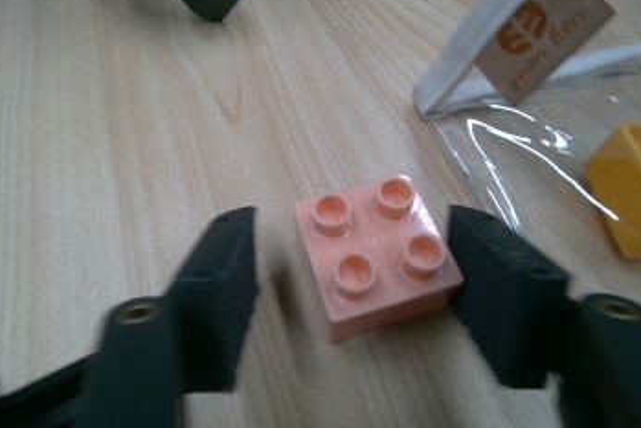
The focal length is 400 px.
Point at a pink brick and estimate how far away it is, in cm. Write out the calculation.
Location: (386, 283)
Edges: (361, 185), (399, 319)
Apparent size = √((399 - 361)² + (319 - 185)²) = 139 px
Actual size ≈ 3.3 cm
Depth = focal length · actual size / apparent size = 400 · 3.3 / 139 = 9.5 cm
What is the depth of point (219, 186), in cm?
12.5
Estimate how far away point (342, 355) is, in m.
0.097
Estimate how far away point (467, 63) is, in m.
0.116
